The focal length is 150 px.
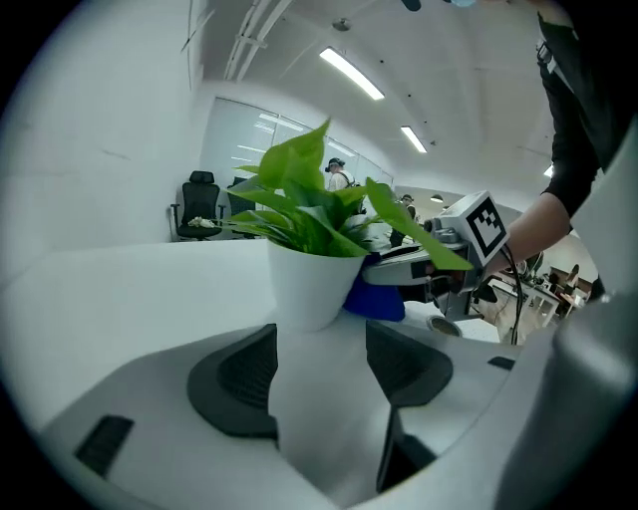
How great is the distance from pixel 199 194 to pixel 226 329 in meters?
2.263

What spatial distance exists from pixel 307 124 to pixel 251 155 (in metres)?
1.223

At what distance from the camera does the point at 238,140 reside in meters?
1.782

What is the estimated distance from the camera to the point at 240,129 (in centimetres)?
172.2

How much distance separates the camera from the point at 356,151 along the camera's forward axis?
3.154 meters

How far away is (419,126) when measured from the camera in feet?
8.676

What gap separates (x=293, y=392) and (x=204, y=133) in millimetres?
2728

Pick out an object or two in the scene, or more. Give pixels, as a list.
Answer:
- cloth (377, 299)

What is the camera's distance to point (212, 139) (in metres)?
1.549

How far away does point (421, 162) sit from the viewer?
3765 millimetres

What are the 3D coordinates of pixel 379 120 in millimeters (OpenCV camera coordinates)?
(1403, -3236, 2807)

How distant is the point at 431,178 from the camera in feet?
12.211

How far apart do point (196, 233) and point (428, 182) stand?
5.614m

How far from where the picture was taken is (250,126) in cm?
178.0

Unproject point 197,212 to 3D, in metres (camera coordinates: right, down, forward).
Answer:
(-1.619, -0.536, 1.623)
